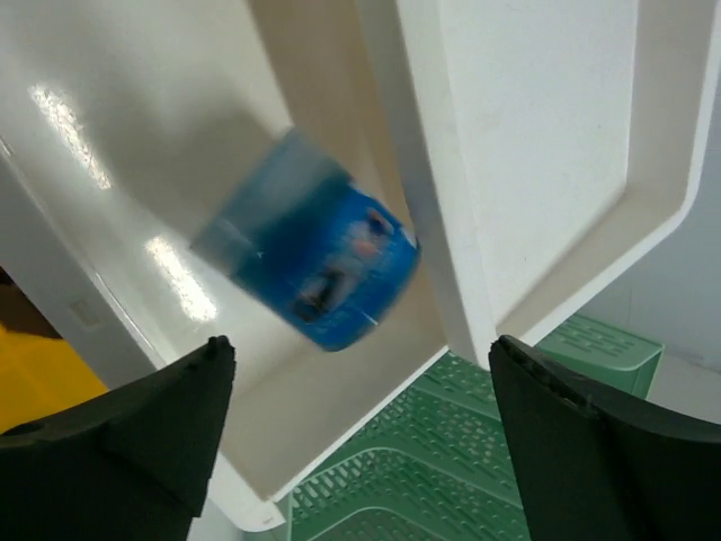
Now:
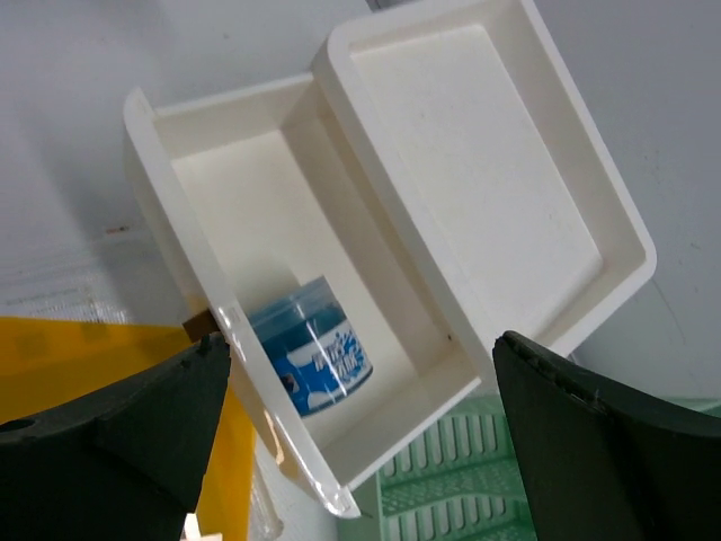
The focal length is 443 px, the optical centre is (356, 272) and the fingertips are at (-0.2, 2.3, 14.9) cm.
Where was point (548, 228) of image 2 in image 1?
[590, 144]
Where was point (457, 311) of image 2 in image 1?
[452, 287]
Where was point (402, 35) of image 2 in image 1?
out of view
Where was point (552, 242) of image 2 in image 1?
[587, 166]
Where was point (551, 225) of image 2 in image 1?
[595, 140]
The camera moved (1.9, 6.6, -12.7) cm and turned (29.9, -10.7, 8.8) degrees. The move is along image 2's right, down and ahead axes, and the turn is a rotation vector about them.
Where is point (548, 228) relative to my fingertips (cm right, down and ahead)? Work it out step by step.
Same point in image 1: (590, 144)
Lens distortion: small
With the camera's turn undone = (590, 144) rotated by (-29.9, 10.7, -8.8) degrees = (692, 335)
Parallax in x = 692 - 548 = 144 px
Pixels from centre = 692 - 356 = 336 px
Depth = (focal length * move right - pixels from centre * move ahead) / parallax = (443 * 1.9 - 336 * (-12.7)) / 144 = (841.7 - (-4267.2)) / 144 = 5108.9 / 144 = 35.5 cm
Right of the camera ~ 15.6 cm
Down from the camera ~ -3.6 cm
Offset = (right, down, depth) - fingertips = (15.6, -3.6, 35.5) - (-0.2, 2.3, 14.9) = (15.8, -5.9, 20.6) cm
Would the fingertips close on that exact spot? no
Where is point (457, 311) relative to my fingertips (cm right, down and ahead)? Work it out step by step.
Same point in image 1: (452, 287)
Lens distortion: small
With the camera's turn undone = (452, 287) rotated by (-29.9, 10.7, -8.8) degrees = (593, 529)
Parallax in y = 529 - 311 = 218 px
Pixels from centre = 529 - 272 = 257 px
Depth = (focal length * move down - pixels from centre * move ahead) / parallax = (443 * 6.6 - 257 * (-12.7)) / 218 = (2923.8 - (-3263.9)) / 218 = 6187.7 / 218 = 28.4 cm
Right of the camera = (x - centre x) * depth / focal length = (457 - 356) * 28.4 / 443 = 6.5 cm
Down from the camera = (y - centre y) * depth / focal length = (311 - 272) * 28.4 / 443 = 2.5 cm
Offset = (right, down, depth) - fingertips = (6.5, 2.5, 28.4) - (-0.2, 2.3, 14.9) = (6.7, 0.2, 13.5) cm
Would the fingertips close on that exact spot? no
